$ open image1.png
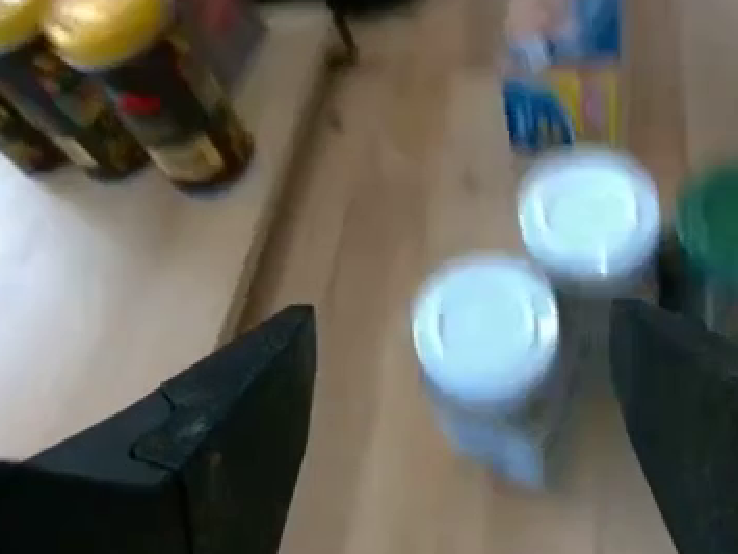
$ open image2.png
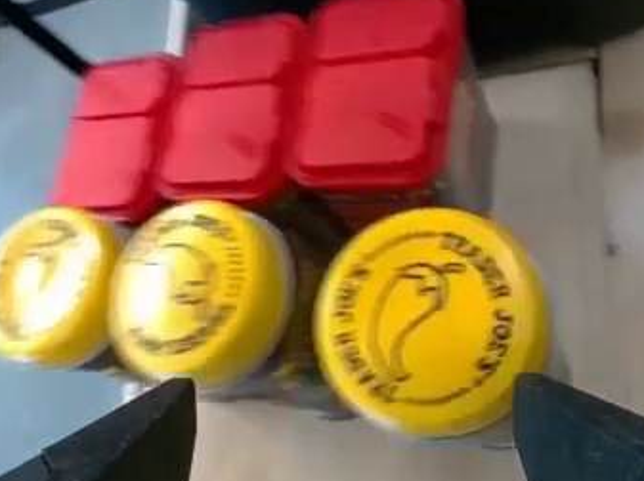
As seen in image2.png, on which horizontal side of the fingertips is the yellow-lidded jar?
right
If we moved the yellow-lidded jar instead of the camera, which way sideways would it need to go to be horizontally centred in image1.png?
right
